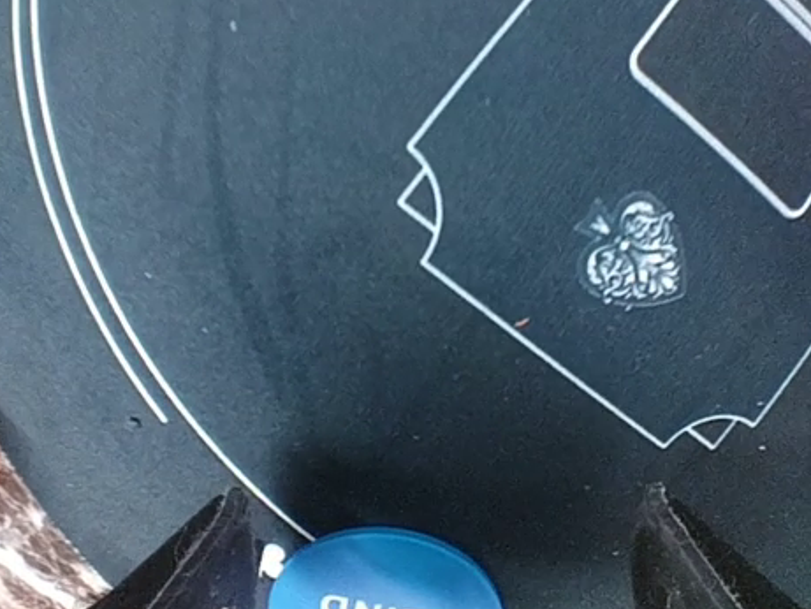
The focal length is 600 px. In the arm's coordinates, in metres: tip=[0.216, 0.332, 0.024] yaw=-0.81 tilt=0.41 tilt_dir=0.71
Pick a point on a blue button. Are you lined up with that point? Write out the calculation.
Blue button: at (363, 585)
Going straight down, the gripper lands at: (444, 498)
Offset right in the image ≈ -0.016 m
Offset up in the image ≈ -0.015 m
Image right, in the arm's axes = (cos(yaw), sin(yaw)) = (cos(-0.81), sin(-0.81)) = (0.689, -0.724)
Image up, in the arm's axes = (-sin(yaw), cos(yaw)) = (0.724, 0.689)
Move = offset right × image right + offset up × image up = -0.016 × (0.689, -0.724) + (-0.015) × (0.724, 0.689) = (-0.022, 0.001) m
Target = tip + move = (0.216, 0.332) + (-0.022, 0.001) = (0.194, 0.333) m
Distance to move = √((-0.022)² + 0.001²) = 0.022 m
Lined up (within 0.02 m)? 0.022 ≥ 0.02, so no
